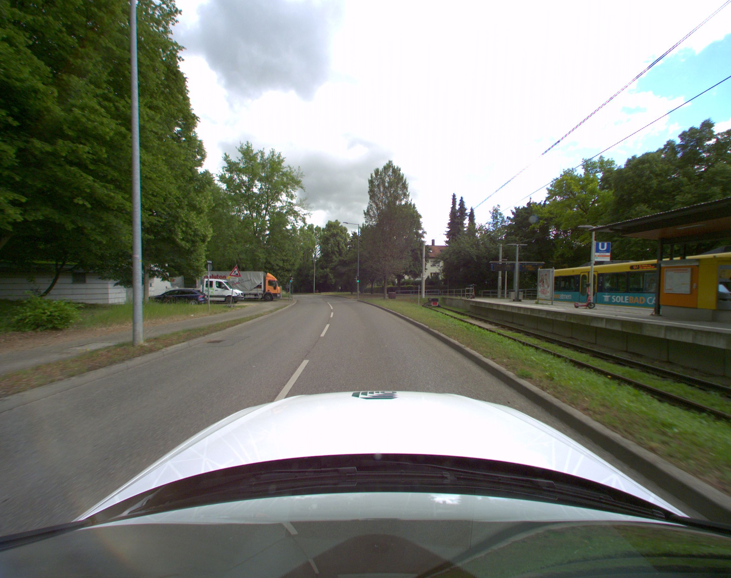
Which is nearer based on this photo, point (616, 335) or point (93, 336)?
point (93, 336)

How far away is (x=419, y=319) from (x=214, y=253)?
2783cm

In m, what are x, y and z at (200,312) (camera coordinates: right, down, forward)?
(-8.93, 1.28, 14.35)

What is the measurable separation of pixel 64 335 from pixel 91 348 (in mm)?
2428

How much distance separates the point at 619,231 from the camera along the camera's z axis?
10616mm

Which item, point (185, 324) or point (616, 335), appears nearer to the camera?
point (616, 335)

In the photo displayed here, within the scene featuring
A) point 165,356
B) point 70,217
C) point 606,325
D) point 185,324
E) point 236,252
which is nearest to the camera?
point 165,356

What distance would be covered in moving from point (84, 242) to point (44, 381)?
26.5ft

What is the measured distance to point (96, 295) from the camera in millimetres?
19538

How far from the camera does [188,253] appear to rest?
14.7 metres

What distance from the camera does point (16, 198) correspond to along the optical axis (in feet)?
17.9

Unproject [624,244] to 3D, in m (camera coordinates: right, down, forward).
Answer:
(20.47, -3.37, 22.04)

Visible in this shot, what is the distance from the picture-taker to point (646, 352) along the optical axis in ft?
26.8

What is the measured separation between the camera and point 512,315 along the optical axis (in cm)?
1622

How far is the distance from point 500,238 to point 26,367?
135 ft

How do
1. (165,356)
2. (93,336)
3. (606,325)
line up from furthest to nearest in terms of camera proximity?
(606,325)
(93,336)
(165,356)

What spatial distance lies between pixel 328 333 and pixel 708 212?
37.8 feet

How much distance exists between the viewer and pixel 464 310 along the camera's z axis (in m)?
23.5

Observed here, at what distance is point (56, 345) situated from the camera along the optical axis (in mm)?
6757

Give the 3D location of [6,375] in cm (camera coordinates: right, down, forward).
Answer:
(-591, 141, 443)

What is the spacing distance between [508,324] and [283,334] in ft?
40.0

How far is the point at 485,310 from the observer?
20070 millimetres

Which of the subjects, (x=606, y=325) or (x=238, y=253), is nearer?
(x=606, y=325)
